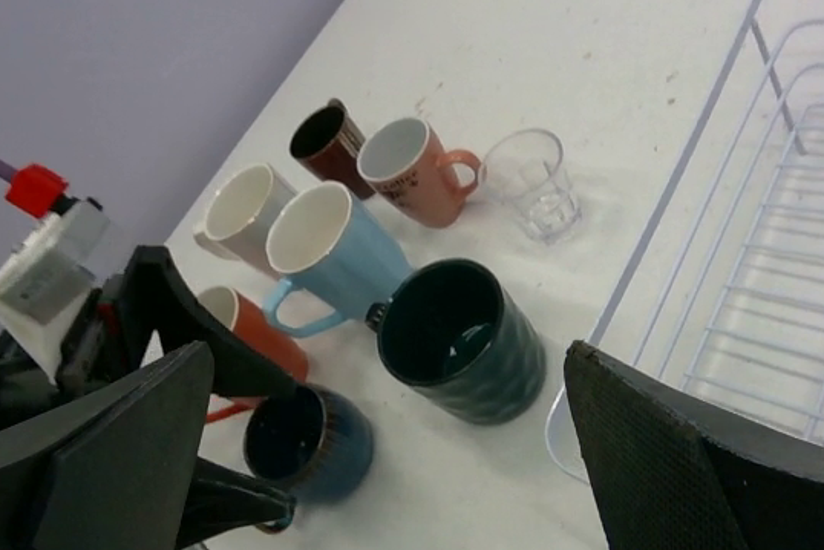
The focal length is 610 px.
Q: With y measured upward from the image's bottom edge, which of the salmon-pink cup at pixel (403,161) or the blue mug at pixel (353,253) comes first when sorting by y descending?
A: the salmon-pink cup
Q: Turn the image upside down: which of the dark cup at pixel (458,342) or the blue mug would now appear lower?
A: the blue mug
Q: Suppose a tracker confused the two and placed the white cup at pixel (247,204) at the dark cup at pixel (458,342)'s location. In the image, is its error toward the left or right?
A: right
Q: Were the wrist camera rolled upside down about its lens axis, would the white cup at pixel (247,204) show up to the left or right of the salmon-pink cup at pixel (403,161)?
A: right
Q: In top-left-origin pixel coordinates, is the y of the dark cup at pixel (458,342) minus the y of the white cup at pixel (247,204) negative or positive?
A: positive
